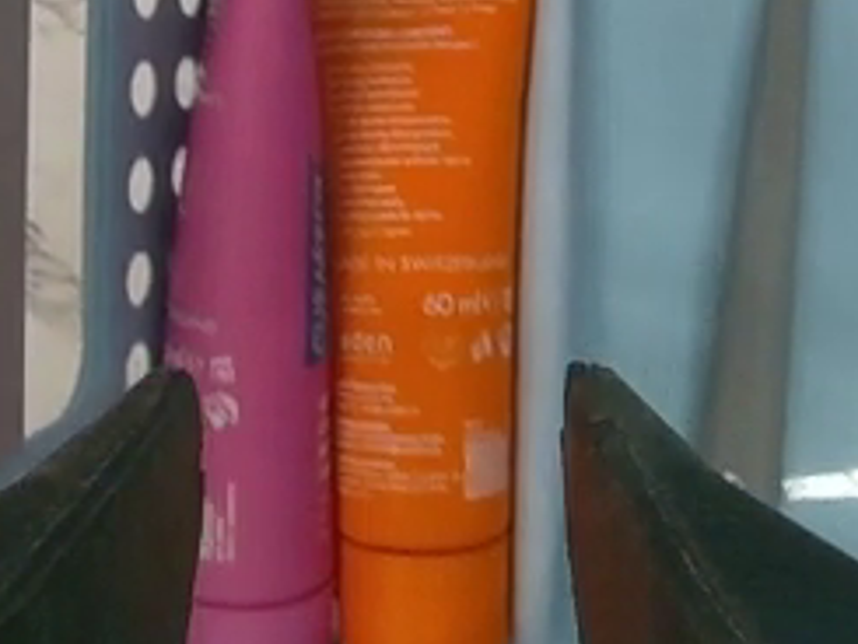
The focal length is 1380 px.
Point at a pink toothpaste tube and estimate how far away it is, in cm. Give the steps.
Location: (243, 281)
Edges: (174, 250), (324, 247)
Apparent size = √((324 - 174)² + (250 - 247)²) = 150 px
True size ≈ 2.3 cm
Depth = focal length × true size / apparent size = 1380 × 2.3 / 150 = 21.2 cm
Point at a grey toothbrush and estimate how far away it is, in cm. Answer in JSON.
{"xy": [793, 1], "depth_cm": 22.2}
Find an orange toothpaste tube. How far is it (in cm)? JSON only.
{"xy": [425, 141], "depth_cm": 21.7}
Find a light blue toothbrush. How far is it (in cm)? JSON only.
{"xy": [558, 71], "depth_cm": 22.2}
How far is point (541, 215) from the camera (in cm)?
22.3
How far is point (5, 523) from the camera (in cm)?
9.8
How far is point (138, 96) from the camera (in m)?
0.207
